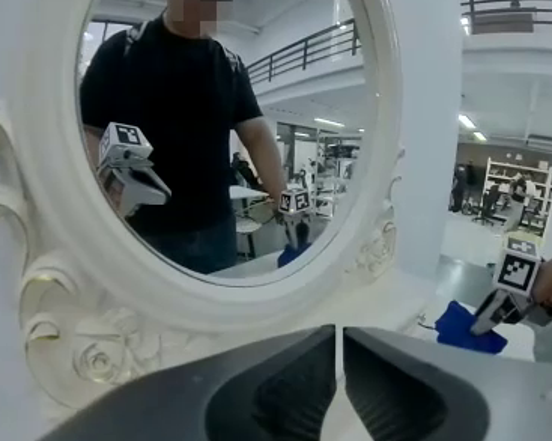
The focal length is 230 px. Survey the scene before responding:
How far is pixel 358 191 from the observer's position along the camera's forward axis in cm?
42.7

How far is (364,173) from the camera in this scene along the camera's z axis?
42.8 centimetres

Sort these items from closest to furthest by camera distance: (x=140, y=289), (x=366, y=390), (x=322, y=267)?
(x=366, y=390)
(x=140, y=289)
(x=322, y=267)

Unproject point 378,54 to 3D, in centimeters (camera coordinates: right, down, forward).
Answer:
(18.3, -32.8, 35.1)

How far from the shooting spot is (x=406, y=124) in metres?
0.447

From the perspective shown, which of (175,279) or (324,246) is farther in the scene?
(324,246)

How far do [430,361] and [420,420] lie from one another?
0.020 meters

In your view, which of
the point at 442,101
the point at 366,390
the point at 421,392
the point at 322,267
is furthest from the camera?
the point at 442,101

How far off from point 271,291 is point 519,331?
25.32 inches

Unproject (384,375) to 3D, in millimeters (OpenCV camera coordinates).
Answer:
(37, 58, 67)

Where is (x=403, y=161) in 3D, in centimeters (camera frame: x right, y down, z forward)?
(29.8, -14.3, 47.0)

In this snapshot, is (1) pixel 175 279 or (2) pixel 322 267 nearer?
(1) pixel 175 279

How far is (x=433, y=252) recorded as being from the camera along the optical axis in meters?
0.928

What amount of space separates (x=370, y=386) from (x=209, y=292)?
22.4cm

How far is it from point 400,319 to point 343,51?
4463 millimetres

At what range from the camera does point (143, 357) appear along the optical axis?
233mm

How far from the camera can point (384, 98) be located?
15.18 inches

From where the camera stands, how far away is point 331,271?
389 mm

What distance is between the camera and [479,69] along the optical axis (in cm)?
166.7

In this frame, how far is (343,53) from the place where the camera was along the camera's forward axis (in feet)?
10.980

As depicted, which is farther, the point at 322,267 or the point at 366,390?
the point at 322,267

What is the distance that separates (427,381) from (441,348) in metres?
0.022

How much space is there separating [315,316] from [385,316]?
0.466 feet
